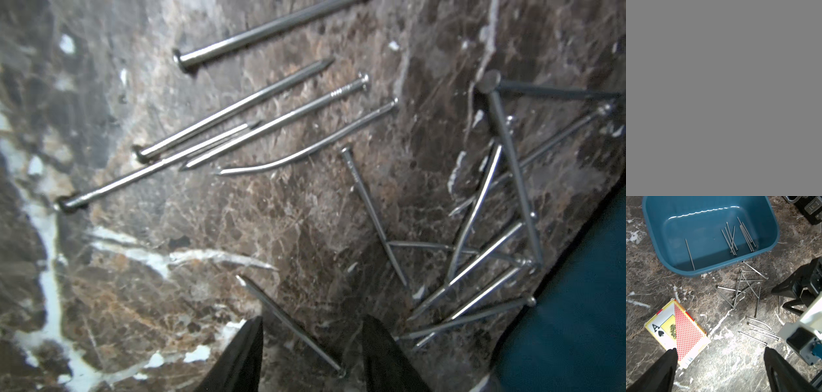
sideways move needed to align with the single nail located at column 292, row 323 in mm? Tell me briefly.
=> It comes to 10 mm left.
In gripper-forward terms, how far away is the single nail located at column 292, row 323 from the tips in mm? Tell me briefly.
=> 8 mm forward.
